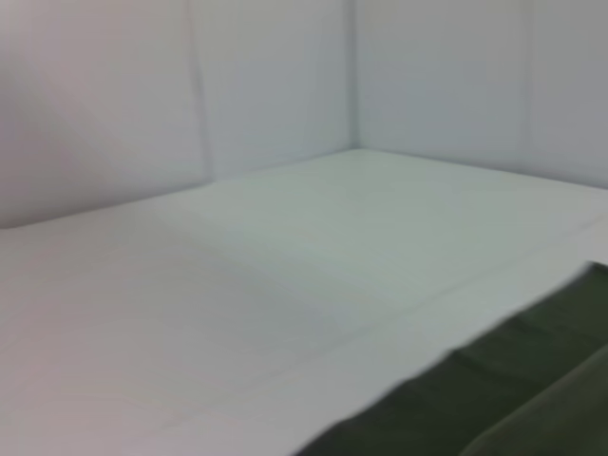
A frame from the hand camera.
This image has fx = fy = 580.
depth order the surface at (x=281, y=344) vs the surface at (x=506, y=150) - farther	The surface at (x=506, y=150).
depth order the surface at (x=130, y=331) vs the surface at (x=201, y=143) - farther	The surface at (x=201, y=143).
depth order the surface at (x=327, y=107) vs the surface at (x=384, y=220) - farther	The surface at (x=327, y=107).
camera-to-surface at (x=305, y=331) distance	52.3 centimeters.
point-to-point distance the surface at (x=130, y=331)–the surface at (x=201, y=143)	53.9 centimeters.
